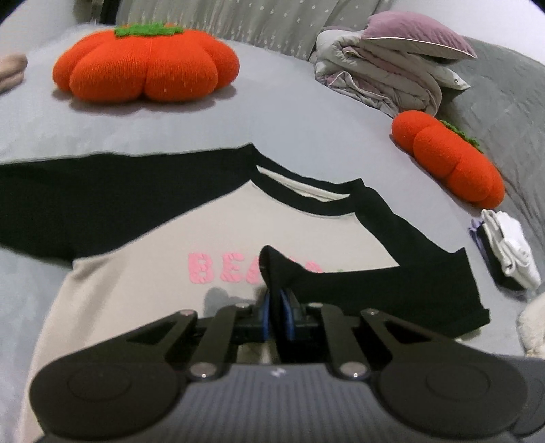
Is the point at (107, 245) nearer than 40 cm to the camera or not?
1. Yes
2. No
1.

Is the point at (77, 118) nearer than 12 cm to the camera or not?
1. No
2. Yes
1.

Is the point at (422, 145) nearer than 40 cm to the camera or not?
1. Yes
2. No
2.

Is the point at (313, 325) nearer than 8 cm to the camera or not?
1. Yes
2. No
2.

